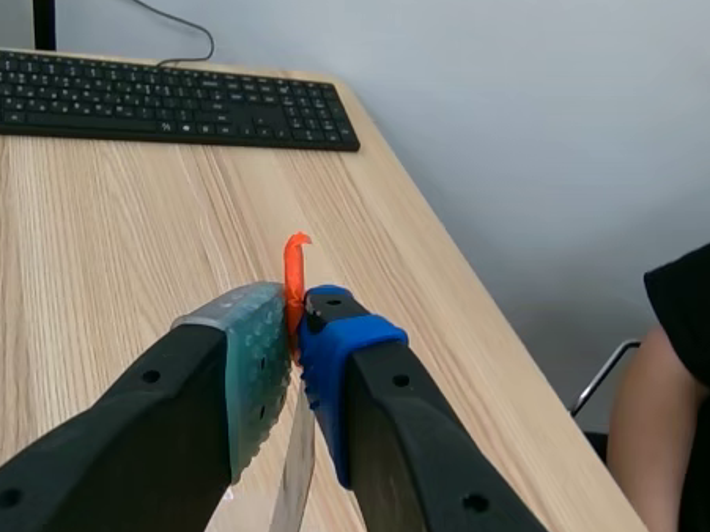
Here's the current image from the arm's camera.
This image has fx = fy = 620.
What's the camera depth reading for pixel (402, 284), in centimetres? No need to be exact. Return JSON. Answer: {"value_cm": 56}
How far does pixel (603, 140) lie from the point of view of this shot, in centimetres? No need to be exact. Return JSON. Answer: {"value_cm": 74}
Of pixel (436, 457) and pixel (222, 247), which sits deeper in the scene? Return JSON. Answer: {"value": "pixel (222, 247)"}
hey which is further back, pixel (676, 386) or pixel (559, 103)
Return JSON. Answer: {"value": "pixel (559, 103)"}
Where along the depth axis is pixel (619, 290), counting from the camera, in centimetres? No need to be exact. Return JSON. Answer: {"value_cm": 84}
